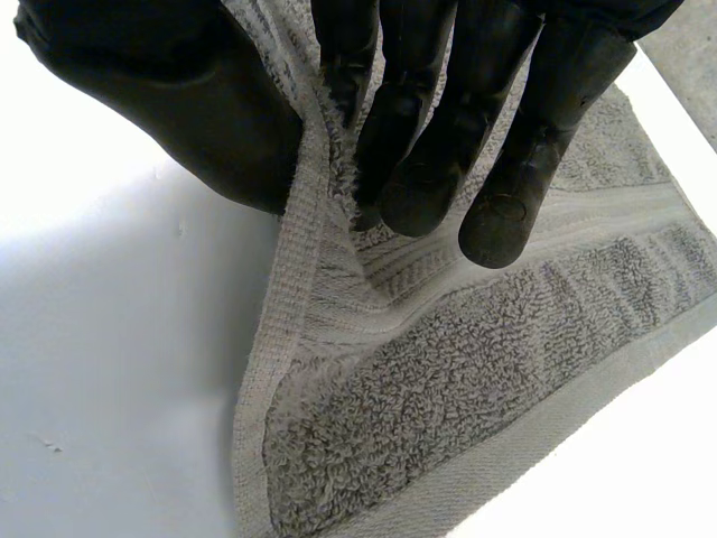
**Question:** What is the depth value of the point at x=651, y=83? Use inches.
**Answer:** 20.6

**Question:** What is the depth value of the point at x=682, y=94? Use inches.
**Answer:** 21.4

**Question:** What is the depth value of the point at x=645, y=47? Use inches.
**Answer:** 22.2

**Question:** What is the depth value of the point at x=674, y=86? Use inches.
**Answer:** 21.5

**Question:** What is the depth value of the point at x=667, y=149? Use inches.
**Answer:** 18.2

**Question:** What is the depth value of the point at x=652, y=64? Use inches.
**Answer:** 22.0

